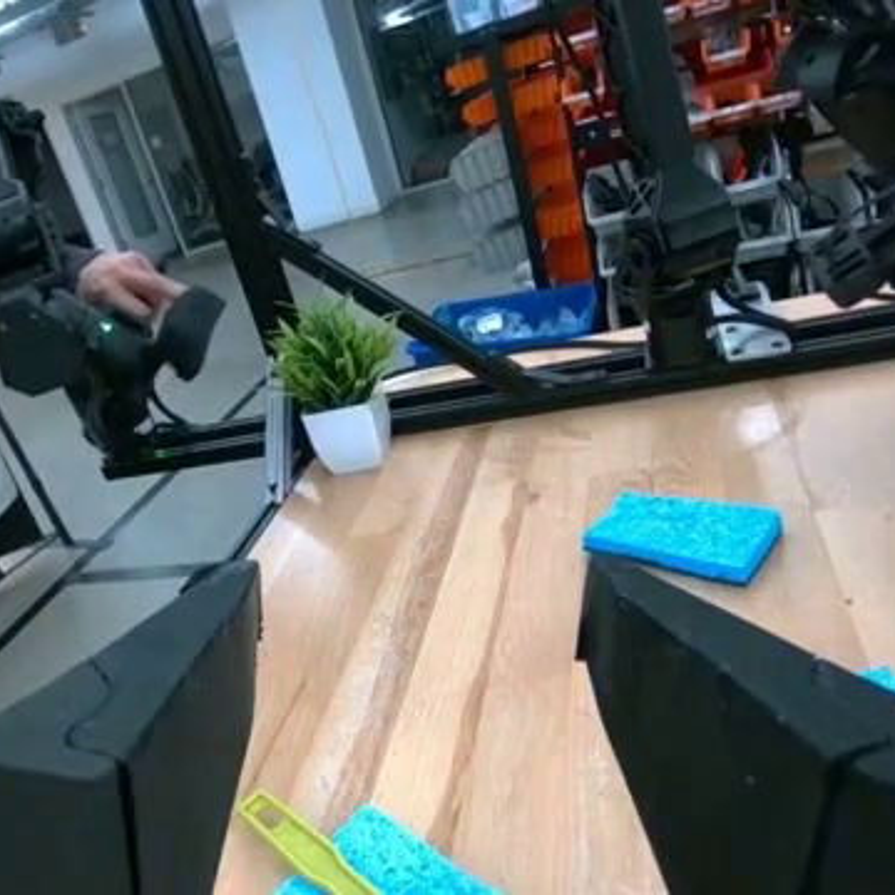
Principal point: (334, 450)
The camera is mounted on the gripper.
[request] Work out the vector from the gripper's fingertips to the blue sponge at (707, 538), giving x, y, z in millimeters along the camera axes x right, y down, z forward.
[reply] (213, 33, 376)
